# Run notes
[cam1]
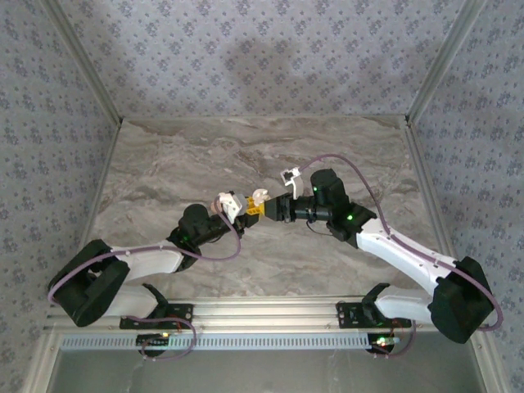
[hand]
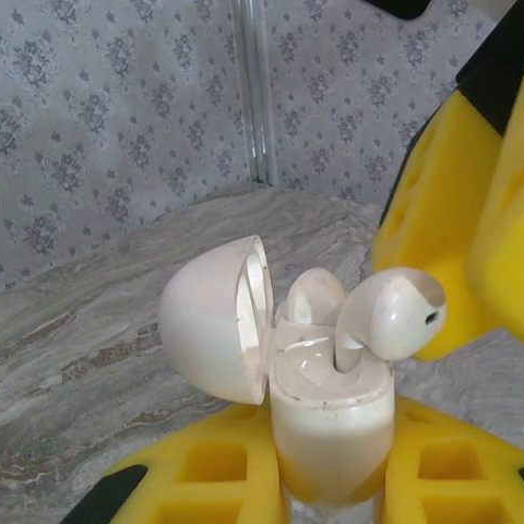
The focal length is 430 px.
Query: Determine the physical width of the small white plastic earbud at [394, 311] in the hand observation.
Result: That'd be about 1.9 cm.
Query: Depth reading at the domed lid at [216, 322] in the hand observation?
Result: 6.1 cm or so.
